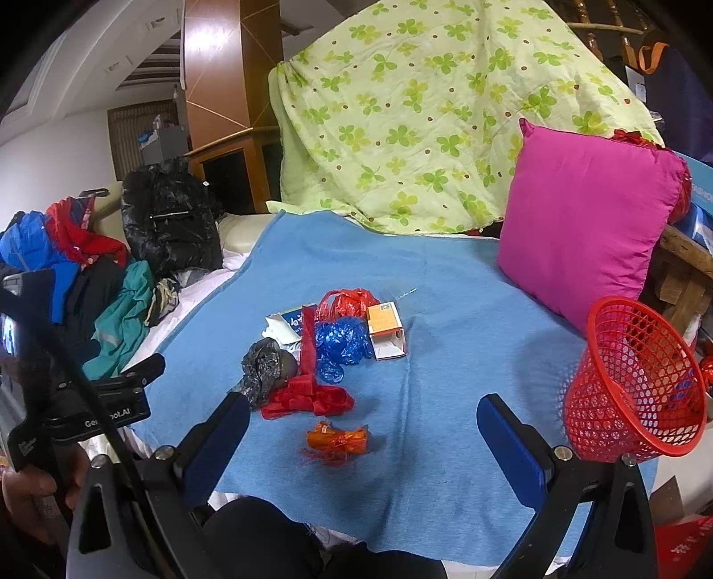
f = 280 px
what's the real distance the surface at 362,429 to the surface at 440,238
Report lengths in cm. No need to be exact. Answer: Somewhere around 67 centimetres.
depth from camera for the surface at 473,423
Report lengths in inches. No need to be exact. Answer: Approximately 12 inches.
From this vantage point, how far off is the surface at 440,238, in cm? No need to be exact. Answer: Around 81 centimetres.
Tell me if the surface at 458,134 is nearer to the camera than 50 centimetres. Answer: No.
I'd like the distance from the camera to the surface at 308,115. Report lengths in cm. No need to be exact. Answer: 92 centimetres.
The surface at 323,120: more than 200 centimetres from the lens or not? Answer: No.
